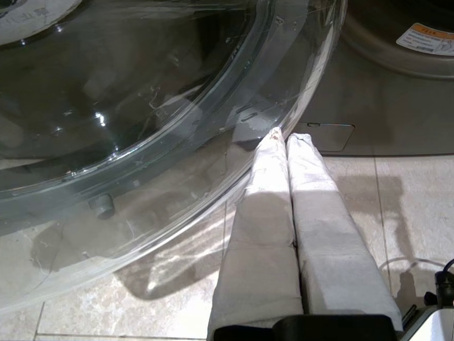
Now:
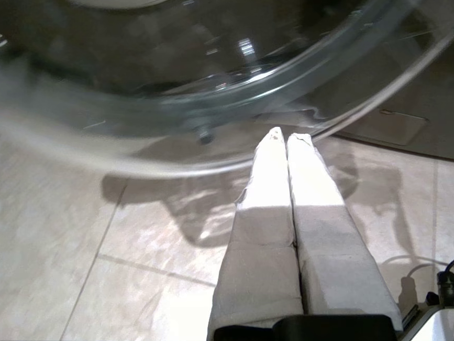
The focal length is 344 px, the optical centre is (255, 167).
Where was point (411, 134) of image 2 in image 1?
[345, 139]
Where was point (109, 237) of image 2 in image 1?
[47, 312]
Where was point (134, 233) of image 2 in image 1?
[75, 300]
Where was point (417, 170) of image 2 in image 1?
[357, 172]
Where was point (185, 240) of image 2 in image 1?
[132, 295]
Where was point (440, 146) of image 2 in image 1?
[374, 145]
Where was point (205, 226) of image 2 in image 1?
[150, 276]
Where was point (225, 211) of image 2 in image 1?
[170, 255]
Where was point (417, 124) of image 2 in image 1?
[346, 130]
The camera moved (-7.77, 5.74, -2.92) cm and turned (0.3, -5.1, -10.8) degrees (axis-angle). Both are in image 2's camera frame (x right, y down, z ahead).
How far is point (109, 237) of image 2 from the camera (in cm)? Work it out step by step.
Match in image 1: (47, 312)
Lens distortion: small
Corrected for the turn = (47, 312) rotated by (-0.3, 5.1, 10.8) degrees = (64, 270)
Disparity in x = 64 - 109 = -45 px
Pixels from centre = 64 - 255 = -191 px
Depth = (focal length * move right - pixels from centre * move ahead) / disparity = (344 * (-7.77) - (-191) * (-2.92)) / (-45) = (-2672.88 - 557.72) / (-45) = -3230.6 / (-45) = 71.8 cm
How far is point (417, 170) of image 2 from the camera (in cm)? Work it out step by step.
Match in image 1: (357, 172)
Lens distortion: small
Corrected for the turn = (357, 172) rotated by (-0.3, 5.1, 10.8) degrees = (388, 197)
Disparity in x = 388 - 417 = -29 px
Pixels from centre = 388 - 255 = 133 px
Depth = (focal length * move right - pixels from centre * move ahead) / disparity = (344 * (-7.77) - 133 * (-2.92)) / (-29) = (-2672.88 - (-388.36)) / (-29) = -2284.52 / (-29) = 78.8 cm
